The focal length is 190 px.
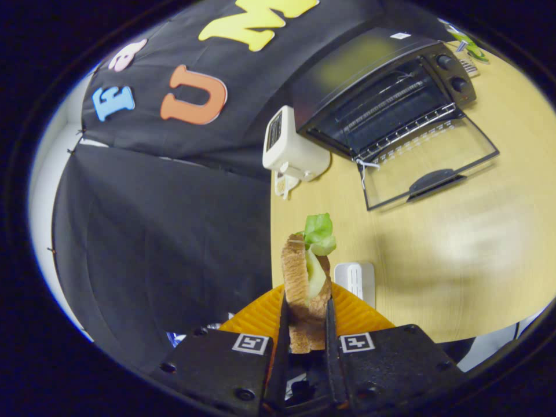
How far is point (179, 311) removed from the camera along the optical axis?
0.667m

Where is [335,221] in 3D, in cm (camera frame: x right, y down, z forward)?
(13.6, 3.6, 43.3)

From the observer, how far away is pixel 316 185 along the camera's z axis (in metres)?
0.524

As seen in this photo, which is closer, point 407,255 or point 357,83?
point 357,83

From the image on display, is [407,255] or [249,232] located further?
[249,232]

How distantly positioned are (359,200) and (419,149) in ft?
0.613

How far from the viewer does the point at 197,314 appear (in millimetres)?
715

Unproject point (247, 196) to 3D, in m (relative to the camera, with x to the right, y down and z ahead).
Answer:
(-0.169, -0.073, 1.004)

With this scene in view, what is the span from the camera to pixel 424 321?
0.174 metres

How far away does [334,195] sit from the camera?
453mm

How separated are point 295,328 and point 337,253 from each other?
329mm

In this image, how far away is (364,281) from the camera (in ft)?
0.896

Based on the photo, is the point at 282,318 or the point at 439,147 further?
the point at 439,147

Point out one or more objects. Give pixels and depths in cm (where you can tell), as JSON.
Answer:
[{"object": "black toaster oven", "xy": [383, 86]}, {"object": "white pop-up toaster", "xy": [291, 147], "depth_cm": 38.5}, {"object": "wooden table", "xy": [482, 243]}, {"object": "orange ribbed plate", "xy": [357, 315], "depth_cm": 8.0}]

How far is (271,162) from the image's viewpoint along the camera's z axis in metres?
0.418

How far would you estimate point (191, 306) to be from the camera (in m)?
0.720

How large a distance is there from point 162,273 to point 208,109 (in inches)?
32.23

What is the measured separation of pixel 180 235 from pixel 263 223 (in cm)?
45.5
